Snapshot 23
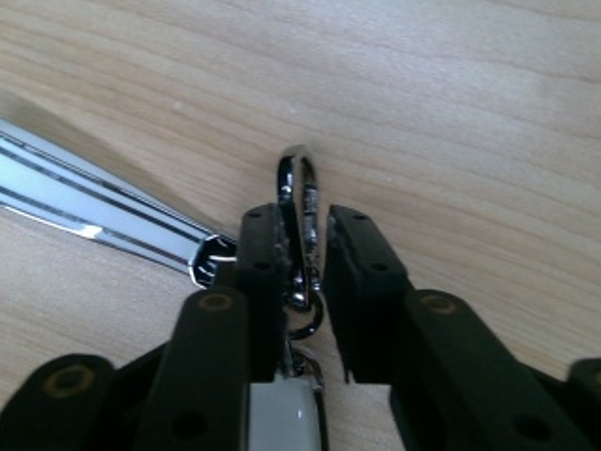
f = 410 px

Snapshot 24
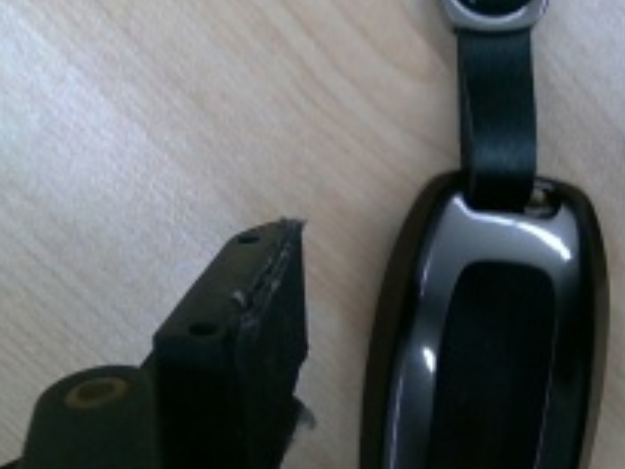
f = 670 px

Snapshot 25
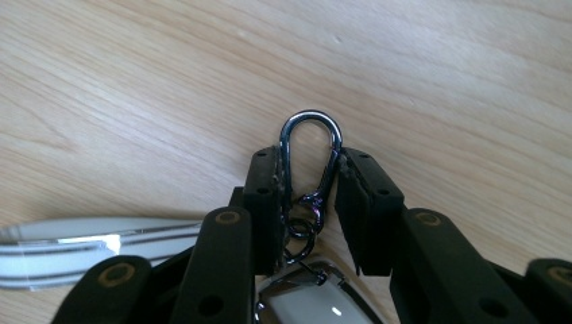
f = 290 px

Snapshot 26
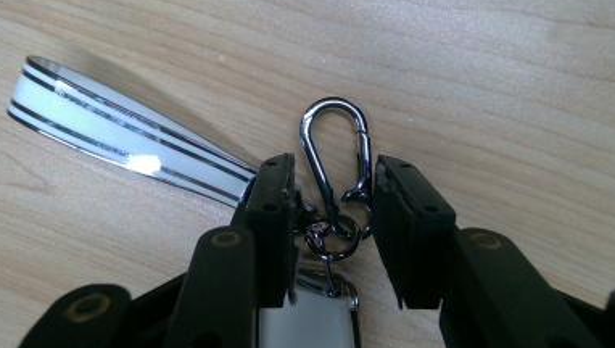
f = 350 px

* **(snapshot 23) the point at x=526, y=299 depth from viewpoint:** 127 millimeters
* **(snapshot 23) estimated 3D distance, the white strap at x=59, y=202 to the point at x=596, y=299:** 153 millimeters
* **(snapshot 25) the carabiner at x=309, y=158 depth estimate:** 100 millimeters
